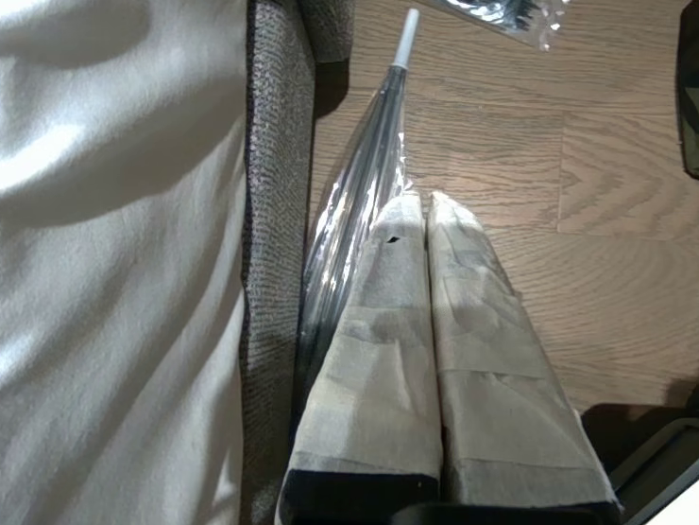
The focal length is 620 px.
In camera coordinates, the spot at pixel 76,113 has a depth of 0.15 m.
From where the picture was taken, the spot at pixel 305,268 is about 0.64 m away.
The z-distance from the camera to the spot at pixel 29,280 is 0.14 m.
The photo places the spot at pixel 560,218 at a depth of 0.65 m.
